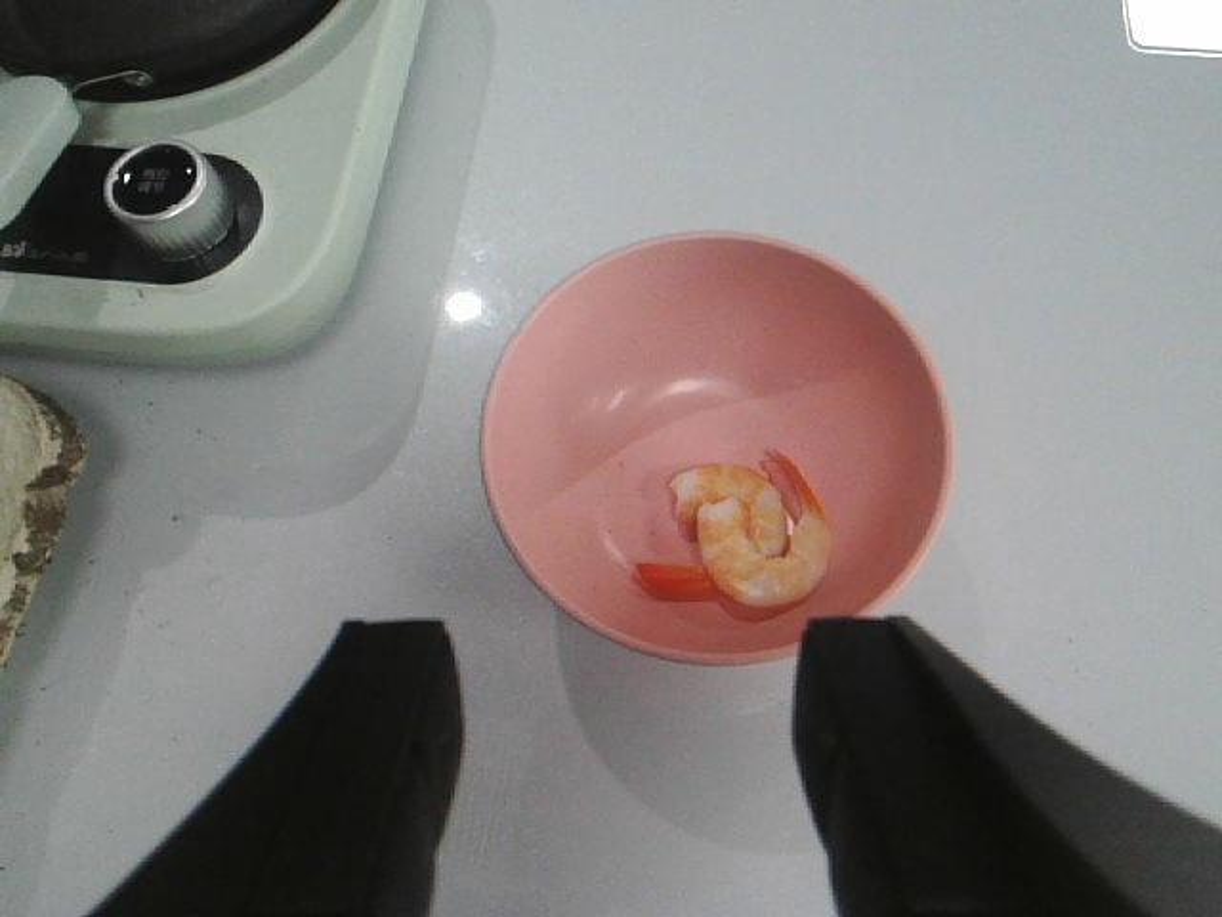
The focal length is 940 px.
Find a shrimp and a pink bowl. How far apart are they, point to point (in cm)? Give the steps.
Shrimp: at (749, 537), depth: about 29.8 cm
Pink bowl: at (575, 383), depth: about 30.7 cm
Gap in the image plane: about 7.4 cm
Depth gap = 30.7 - 29.8 = 0.9 cm
Total distance = sqrt(gap in the image plane^2 + depth gap^2) = sqrt(7.4^2 + 0.9^2) = 7.5 cm
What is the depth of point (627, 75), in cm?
40.3
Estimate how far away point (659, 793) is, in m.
0.289
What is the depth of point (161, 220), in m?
0.288
